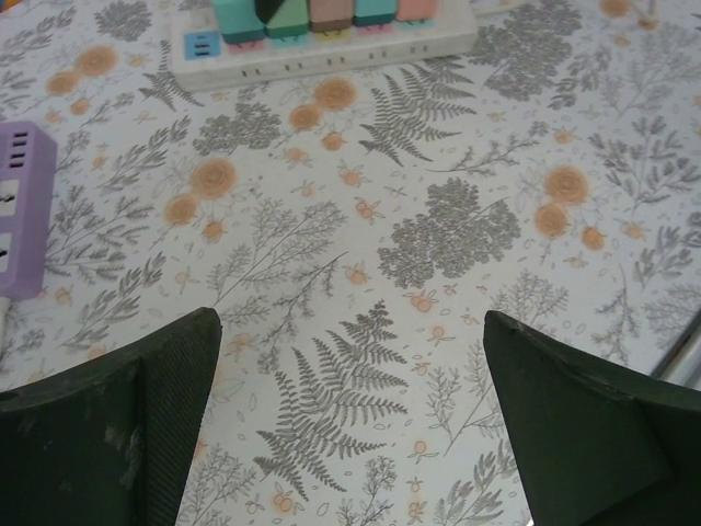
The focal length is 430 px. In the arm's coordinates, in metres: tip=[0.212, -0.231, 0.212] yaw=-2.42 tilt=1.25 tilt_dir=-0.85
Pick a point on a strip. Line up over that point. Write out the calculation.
Strip: pixel (328, 49)
Going straight down, the gripper lands at: (350, 383)
Offset right in the picture ≈ -0.023 m
Offset up in the picture ≈ 0.310 m
Picture right, in the arm's axes = (cos(yaw), sin(yaw)) = (cos(-2.42), sin(-2.42)) = (-0.751, -0.661)
Picture up, in the arm's axes = (-sin(yaw), cos(yaw)) = (0.661, -0.751)
Move = offset right × picture right + offset up × picture up = -0.023 × (-0.751, -0.661) + 0.310 × (0.661, -0.751) = (0.222, -0.218) m
New position = tip + move = (0.212, -0.231) + (0.222, -0.218) = (0.434, -0.449) m
Distance to move = √(0.222² + (-0.218)²) = 0.311 m
Lined up to begin with (within 0.02 m)? 0.311 ≥ 0.02, so no
